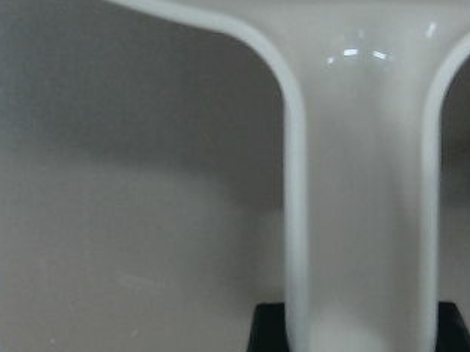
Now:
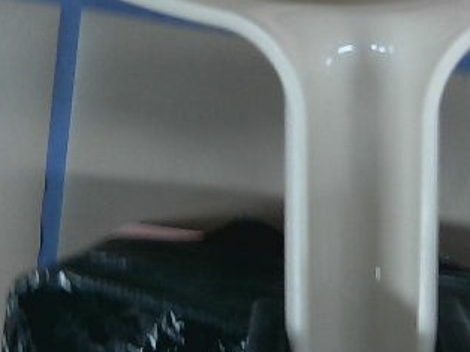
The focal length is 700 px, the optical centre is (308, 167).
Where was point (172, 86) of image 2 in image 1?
out of view
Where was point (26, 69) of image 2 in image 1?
out of view
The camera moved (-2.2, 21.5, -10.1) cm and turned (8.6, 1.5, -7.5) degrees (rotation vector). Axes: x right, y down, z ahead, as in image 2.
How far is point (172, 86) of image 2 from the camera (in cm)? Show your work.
Match in image 1: out of view, so can't triangulate
Estimated depth ≈ 33.7 cm
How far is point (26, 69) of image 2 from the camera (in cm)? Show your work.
Match in image 1: out of view, so can't triangulate
Estimated depth ≈ 33.8 cm
